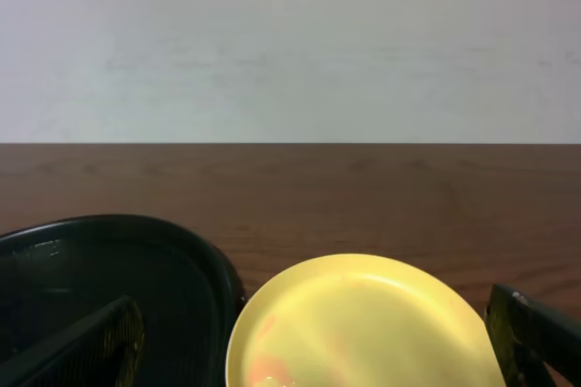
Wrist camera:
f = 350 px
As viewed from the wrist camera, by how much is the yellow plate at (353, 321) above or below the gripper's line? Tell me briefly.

Should be 14.3 centimeters down.

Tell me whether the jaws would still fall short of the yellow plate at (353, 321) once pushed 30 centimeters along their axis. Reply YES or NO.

NO

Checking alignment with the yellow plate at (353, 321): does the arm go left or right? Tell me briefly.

Easy: right.

